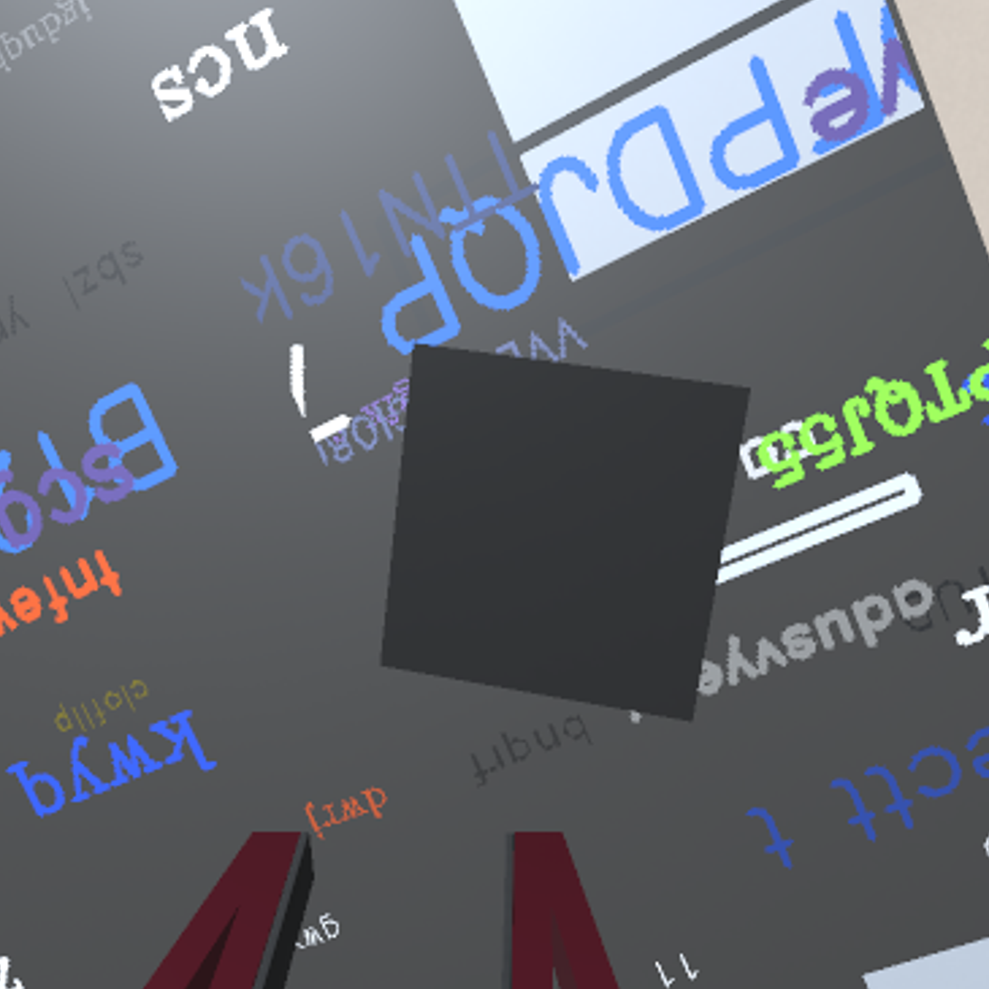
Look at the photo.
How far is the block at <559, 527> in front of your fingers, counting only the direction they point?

0.8 cm.

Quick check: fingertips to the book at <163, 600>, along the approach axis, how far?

4.0 cm.

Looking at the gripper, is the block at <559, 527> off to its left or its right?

Right.

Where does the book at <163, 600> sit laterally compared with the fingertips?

Left by 3.2 cm.

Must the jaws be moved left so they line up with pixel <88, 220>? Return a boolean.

True

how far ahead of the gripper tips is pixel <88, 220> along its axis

5.2 cm.

